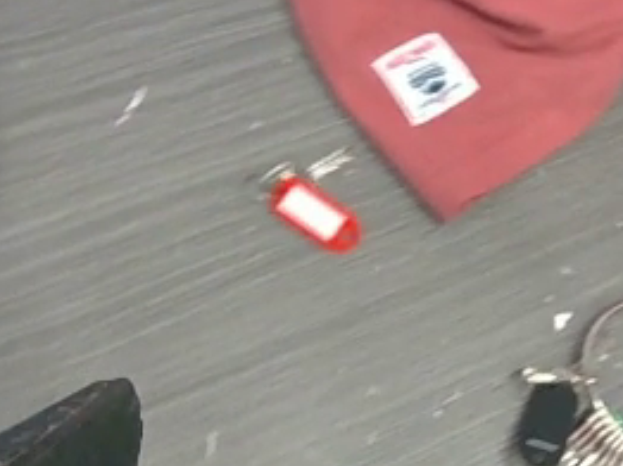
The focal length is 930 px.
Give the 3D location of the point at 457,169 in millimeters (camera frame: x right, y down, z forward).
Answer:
(75, -32, 478)

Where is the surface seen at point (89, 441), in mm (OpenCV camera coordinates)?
(-30, 28, 129)

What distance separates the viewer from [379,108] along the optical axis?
1.596ft

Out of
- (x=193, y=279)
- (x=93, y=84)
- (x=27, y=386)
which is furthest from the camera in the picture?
(x=93, y=84)

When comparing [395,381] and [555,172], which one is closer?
[395,381]

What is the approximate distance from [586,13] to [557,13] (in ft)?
0.054

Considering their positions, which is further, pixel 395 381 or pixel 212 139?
pixel 212 139

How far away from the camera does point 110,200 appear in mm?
459

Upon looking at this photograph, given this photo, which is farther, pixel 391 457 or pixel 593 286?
pixel 593 286

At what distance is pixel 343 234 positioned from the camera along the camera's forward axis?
0.465m

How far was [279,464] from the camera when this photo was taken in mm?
421

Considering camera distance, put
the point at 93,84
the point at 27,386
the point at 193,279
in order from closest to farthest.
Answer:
the point at 27,386 < the point at 193,279 < the point at 93,84

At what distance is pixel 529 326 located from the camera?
0.459 metres

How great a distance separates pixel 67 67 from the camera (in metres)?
0.482

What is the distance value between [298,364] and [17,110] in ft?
0.600

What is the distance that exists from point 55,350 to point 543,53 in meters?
0.292

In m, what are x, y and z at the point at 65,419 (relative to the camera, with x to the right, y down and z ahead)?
(-0.032, 0.025, 0.126)

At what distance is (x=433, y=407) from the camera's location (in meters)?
0.439

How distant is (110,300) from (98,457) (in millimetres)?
314

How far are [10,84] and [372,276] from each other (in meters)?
0.199

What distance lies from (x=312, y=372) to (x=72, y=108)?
17.5cm

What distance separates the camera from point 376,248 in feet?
1.528

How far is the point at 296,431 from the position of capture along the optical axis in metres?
0.427
